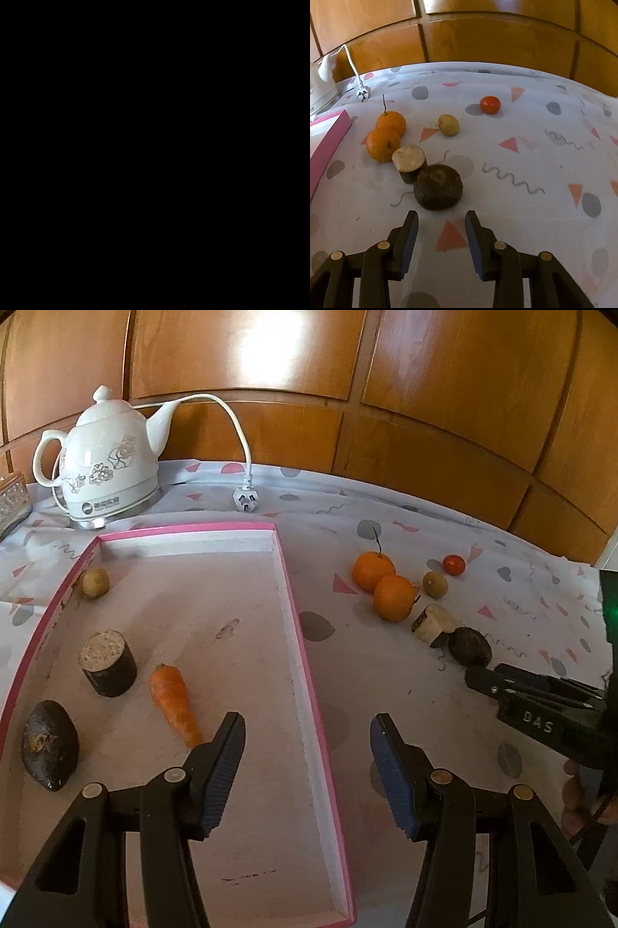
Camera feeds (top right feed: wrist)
What's the camera's distance to the dark fruit seen at (437,186)? Give it in centimeters. Leave out the unit. Answer: 12.4
I want to know how far the oranges seen at (383,143) is from the camera. Give it in centimeters. Leave out the unit. Answer: 14.9
I want to know how far the point at (427,187) is from the camera. Give it in centimeters. Leave out the unit. Answer: 12.3
Looking at this photo, is the point at (441,144) or the point at (414,227) farther from where the picture was taken? Answer: point at (441,144)
Distance of the point at (458,288) from camera < 5 cm? (Y/N) Answer: N
camera to the point at (537,87) distance pls
Give it in centimeters. Leave out the unit. Answer: 29.8
How far does the point at (426,126) lie from the point of view of this shot? Give it in centimeters. Leave out the unit. Answer: 21.4
What's the camera depth reading for the point at (416,165)? Give it in centimeters. Leave out the unit. Answer: 13.9
